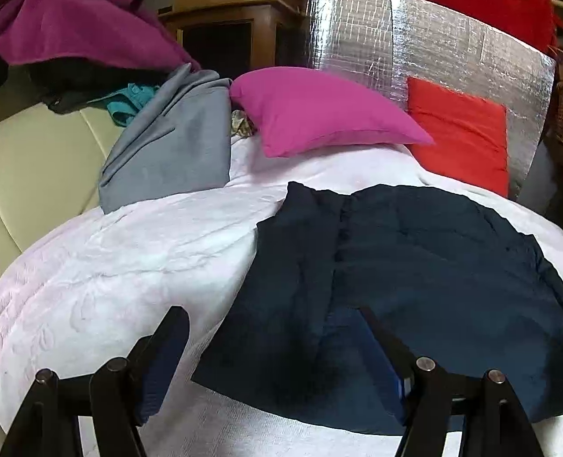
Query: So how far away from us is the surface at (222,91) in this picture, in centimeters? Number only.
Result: 57.3
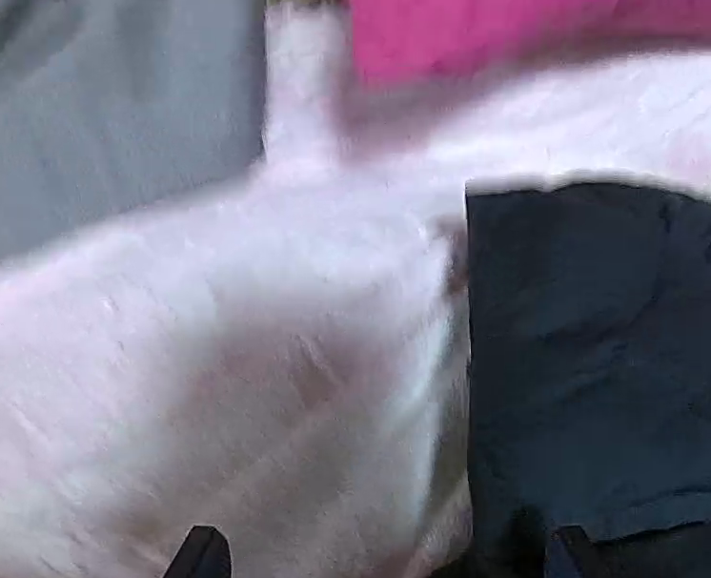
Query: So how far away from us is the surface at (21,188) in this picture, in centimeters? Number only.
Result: 29.5
